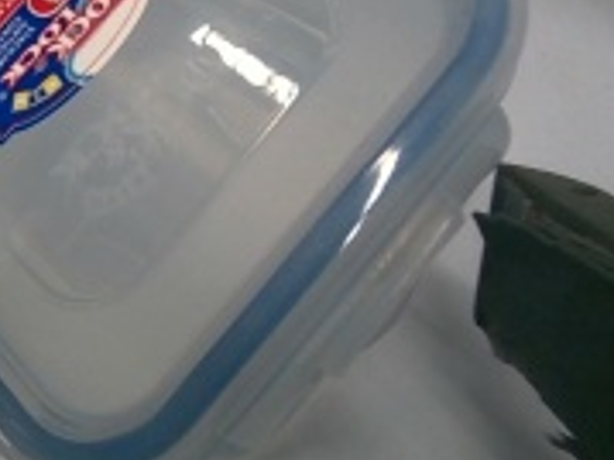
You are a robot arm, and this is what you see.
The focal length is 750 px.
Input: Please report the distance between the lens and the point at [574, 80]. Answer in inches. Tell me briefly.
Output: Close to 5.8 inches.
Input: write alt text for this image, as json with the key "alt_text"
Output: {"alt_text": "close-up of a clear plastic container with a blue seal around its lid and a colourful sticker, next to a dark green object on a pale surface"}
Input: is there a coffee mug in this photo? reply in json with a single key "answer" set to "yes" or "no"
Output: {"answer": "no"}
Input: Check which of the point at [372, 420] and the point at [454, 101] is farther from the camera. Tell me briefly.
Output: The point at [372, 420] is the more distant one.
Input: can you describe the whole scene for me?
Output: a clear plastic container with a blue seal and a red, white and blue sticker fills most of the view, seen up close at an angle. to the right there's a dark green object with ragged edges, partly out of frame. both are on a plain pale surface, and the picture is a bit blurry.
